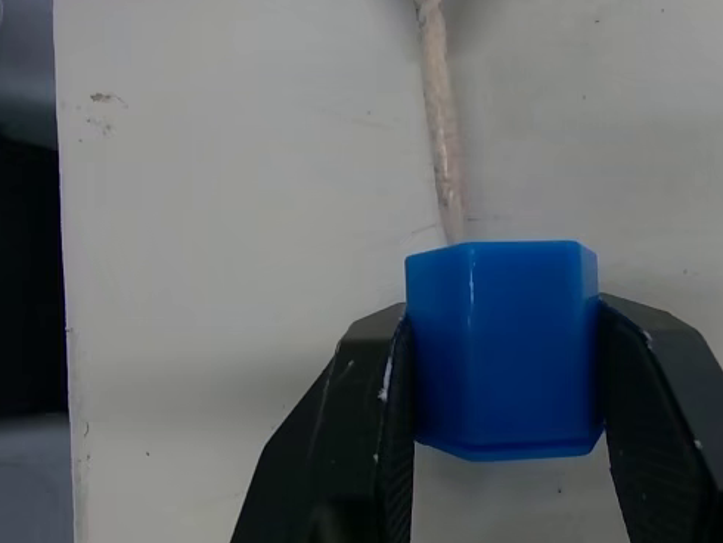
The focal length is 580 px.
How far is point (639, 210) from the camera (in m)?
0.111
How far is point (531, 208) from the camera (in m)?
0.111
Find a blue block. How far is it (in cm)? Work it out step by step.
Pixel: (500, 313)
Edge pixels: (500, 243), (506, 458)
Size in the image = sqrt((506 - 500)**2 + (458 - 243)**2) = 215 px
Physical size ~ 3.0 cm
Distance from the camera = focal length * physical size / size in the image = 580 * 3.0 / 215 = 8.1 cm
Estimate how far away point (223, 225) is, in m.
0.113
